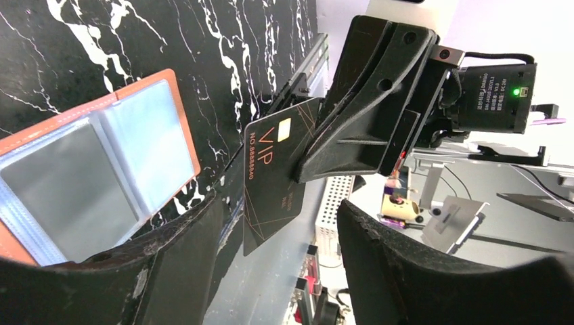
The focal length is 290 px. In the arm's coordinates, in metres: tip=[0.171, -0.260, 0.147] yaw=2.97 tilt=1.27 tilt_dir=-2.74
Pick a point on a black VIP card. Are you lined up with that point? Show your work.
Black VIP card: at (274, 176)
Spot straight below the gripper: (260, 197)
Offset right in the picture ≈ 0.008 m
Offset up in the picture ≈ 0.009 m
Picture right, in the arm's axes = (cos(yaw), sin(yaw)) = (cos(2.97), sin(2.97)) = (-0.985, 0.171)
Picture up, in the arm's axes = (-sin(yaw), cos(yaw)) = (-0.171, -0.985)
Move = offset right × picture right + offset up × picture up = 0.008 × (-0.985, 0.171) + 0.009 × (-0.171, -0.985) = (-0.009, -0.007) m
Target = tip + move = (0.171, -0.260) + (-0.009, -0.007) = (0.162, -0.267) m
Length of the move = √((-0.009)² + (-0.007)²) = 0.011 m
Lined up (within 0.02 m)? 0.011 < 0.02, so yes
